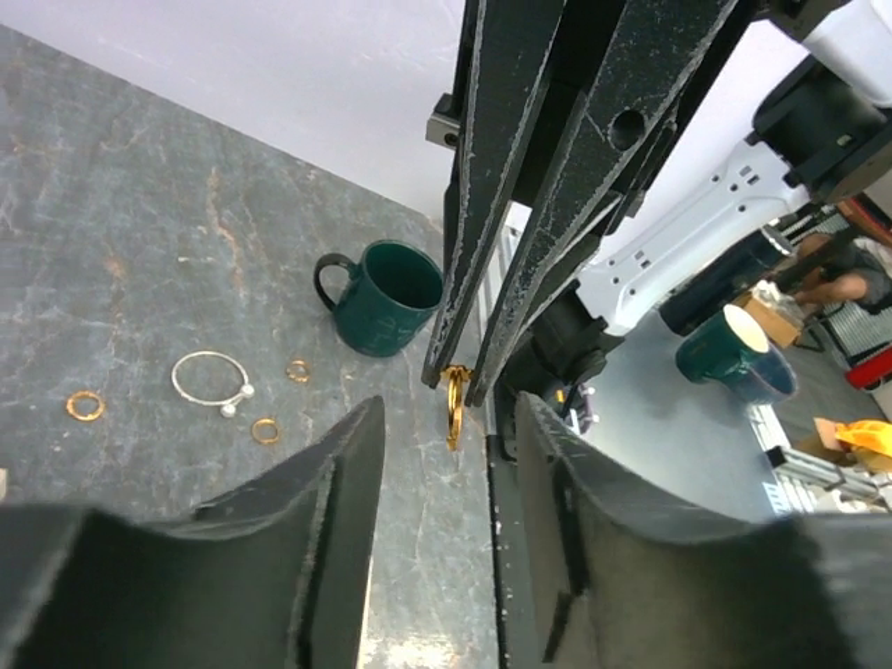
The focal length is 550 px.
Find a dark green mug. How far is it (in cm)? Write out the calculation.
Position in the image: (392, 321)
Edge pixels: (334, 317), (435, 265)
Span in the image = sqrt((435 - 334)^2 + (317 - 265)^2) = 114 px
Real span ≈ 11.1 cm
Distance = focal length * real span / span in the image = 550 * 11.1 / 114 = 53.6 cm
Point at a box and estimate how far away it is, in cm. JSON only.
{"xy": [778, 328], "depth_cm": 301.0}
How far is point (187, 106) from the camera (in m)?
0.637
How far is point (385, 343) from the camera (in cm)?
53.1
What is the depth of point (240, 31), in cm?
61.2
